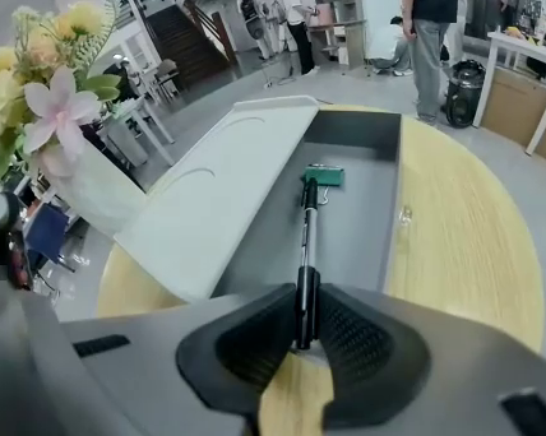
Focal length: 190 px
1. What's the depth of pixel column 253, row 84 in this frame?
2.61 meters
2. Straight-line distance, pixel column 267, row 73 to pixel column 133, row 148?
2.29 meters
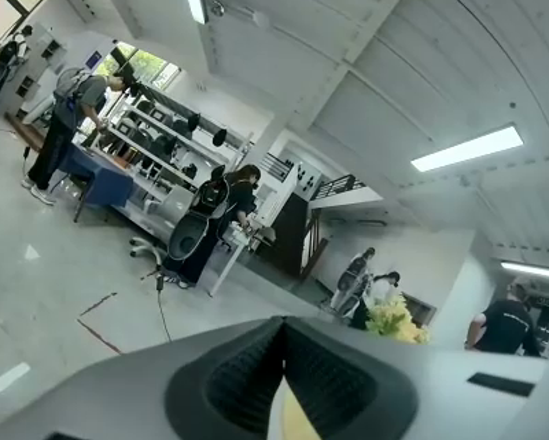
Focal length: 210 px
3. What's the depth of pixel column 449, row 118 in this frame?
1.57 meters
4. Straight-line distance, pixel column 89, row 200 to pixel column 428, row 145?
3.80 meters
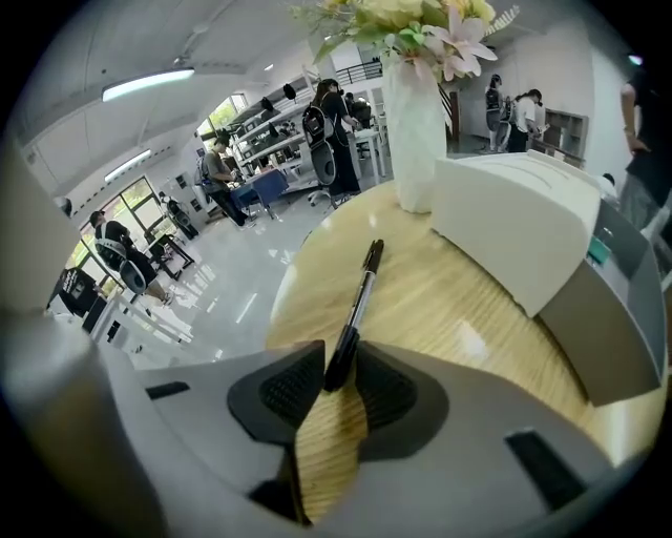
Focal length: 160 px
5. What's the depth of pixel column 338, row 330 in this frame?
0.12 meters
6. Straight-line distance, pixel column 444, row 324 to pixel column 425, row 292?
0.03 meters
